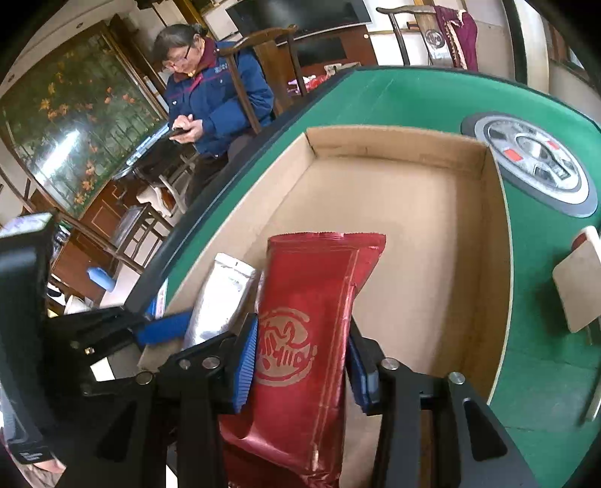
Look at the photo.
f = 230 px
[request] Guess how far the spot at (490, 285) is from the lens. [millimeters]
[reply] Somewhere near 108 mm.
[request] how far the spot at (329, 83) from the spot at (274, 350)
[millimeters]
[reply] That's roughly 600 mm.
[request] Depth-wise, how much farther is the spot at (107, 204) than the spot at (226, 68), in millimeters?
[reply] The spot at (107, 204) is farther by 1246 mm.
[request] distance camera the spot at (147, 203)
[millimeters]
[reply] The depth is 1301 mm.
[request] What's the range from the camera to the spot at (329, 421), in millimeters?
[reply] I'd say 73 mm.
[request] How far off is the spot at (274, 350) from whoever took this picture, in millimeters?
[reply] Looks like 93 mm.
